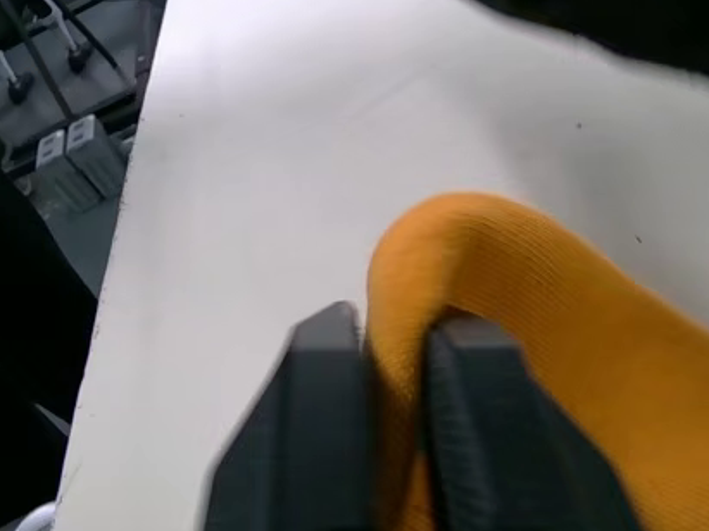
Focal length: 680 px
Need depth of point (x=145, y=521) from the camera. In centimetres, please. It's 17.1 cm away.
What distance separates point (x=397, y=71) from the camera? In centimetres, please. It's roughly 25.6 cm from the lens.
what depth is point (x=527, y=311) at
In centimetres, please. Point (x=527, y=311) sits about 10.2 cm away.
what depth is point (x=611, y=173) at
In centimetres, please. 18.4 cm or so.
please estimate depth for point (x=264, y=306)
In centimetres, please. Its depth is about 20.4 cm.
